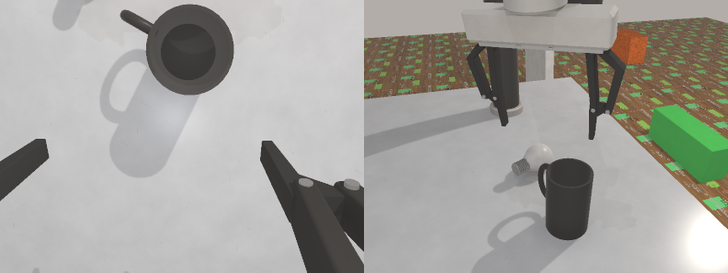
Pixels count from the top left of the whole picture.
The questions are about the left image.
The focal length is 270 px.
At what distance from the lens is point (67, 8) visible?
30.0cm

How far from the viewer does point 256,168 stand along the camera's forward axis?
13.97 inches

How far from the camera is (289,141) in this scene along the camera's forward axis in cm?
34.3

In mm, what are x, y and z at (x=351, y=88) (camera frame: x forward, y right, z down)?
(322, 211, -61)

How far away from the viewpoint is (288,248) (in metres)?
0.391

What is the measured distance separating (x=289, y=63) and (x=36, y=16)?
30.0 centimetres

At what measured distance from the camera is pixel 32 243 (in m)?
0.392

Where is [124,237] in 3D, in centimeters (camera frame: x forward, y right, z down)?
(38.8, -7.9, 14.0)

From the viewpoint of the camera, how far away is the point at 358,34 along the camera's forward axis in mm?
303

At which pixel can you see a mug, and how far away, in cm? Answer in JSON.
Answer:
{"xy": [187, 48], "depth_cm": 30.7}

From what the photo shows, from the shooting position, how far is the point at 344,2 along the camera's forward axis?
0.960 ft

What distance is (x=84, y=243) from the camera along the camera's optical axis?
1.284ft
